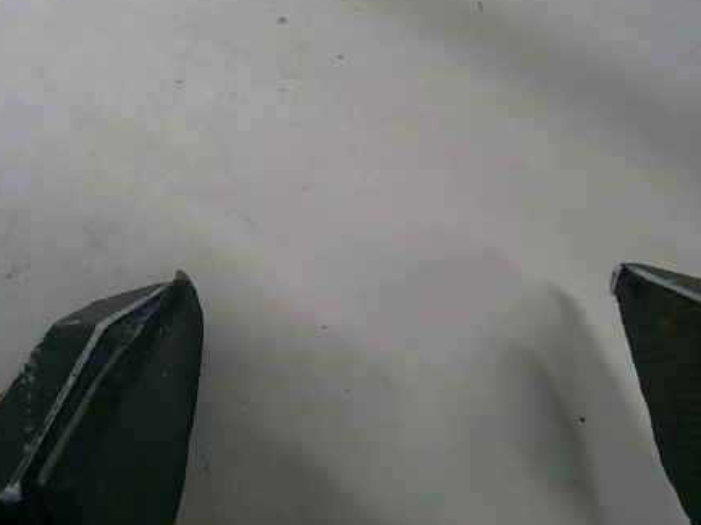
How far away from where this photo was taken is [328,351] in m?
0.10

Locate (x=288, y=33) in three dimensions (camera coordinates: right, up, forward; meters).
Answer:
(-0.014, 0.052, 0.144)

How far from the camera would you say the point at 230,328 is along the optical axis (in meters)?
0.10

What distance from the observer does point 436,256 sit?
11.8 centimetres

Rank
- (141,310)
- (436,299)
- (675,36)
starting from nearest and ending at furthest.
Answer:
(141,310), (436,299), (675,36)

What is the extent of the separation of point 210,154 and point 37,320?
0.04 m

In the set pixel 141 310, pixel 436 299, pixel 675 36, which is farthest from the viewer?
pixel 675 36

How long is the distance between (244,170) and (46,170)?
0.120 ft

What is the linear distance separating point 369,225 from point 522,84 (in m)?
0.06

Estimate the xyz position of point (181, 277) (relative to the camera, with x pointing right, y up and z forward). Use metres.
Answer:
(-0.025, -0.002, 0.093)

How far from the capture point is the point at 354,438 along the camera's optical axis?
0.10 meters

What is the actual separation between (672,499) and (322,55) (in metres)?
0.11

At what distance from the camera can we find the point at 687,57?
0.16 m

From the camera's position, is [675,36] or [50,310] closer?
[50,310]

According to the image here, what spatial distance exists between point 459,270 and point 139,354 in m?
0.06

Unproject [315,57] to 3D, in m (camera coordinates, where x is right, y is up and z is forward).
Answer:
(-0.008, 0.046, 0.141)

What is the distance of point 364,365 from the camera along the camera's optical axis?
0.343ft

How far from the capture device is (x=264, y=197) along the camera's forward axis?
12.0 cm

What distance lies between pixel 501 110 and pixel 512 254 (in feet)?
0.12

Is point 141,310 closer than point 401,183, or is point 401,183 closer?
point 141,310

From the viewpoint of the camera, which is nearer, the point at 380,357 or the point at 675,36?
the point at 380,357

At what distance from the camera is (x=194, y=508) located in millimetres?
89

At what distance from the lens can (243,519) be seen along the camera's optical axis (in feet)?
0.29
